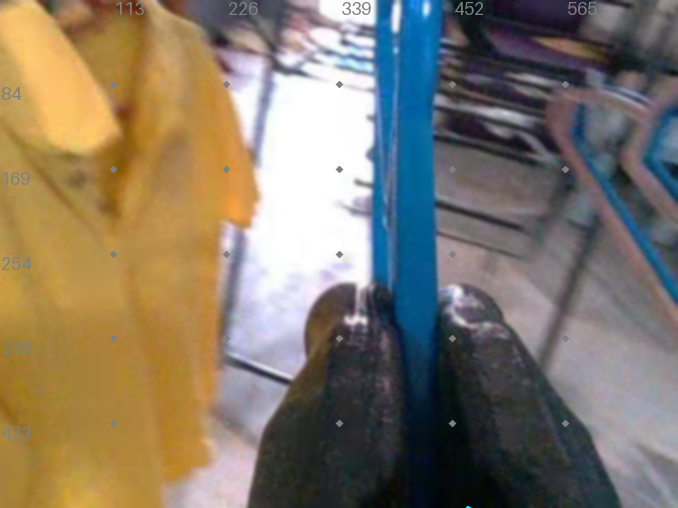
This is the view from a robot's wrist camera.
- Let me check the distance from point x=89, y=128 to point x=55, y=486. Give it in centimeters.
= 27.9
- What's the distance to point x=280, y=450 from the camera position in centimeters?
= 6.1
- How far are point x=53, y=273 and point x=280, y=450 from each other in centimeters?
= 36.6
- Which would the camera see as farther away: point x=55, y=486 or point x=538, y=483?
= point x=55, y=486
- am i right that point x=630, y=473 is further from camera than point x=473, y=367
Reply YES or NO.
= YES.
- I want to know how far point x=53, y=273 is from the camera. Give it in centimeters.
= 37.9
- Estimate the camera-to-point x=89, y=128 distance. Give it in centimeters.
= 34.6
